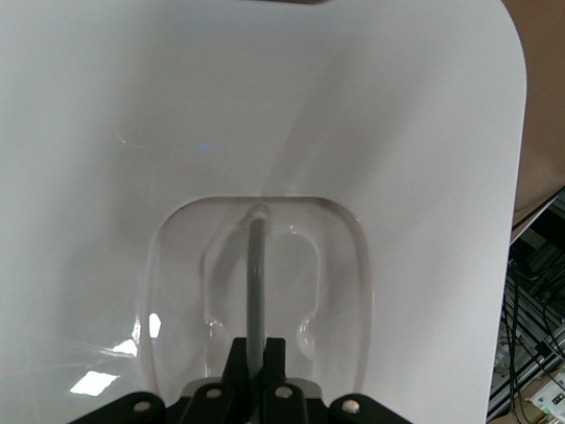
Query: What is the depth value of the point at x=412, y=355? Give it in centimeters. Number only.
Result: 22.0
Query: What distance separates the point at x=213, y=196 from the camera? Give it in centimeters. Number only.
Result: 18.3
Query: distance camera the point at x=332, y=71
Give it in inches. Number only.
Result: 6.8
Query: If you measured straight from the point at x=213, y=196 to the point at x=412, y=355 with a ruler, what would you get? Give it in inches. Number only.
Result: 5.4
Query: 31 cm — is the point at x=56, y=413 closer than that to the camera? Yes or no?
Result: yes
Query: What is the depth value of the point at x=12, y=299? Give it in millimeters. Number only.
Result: 171
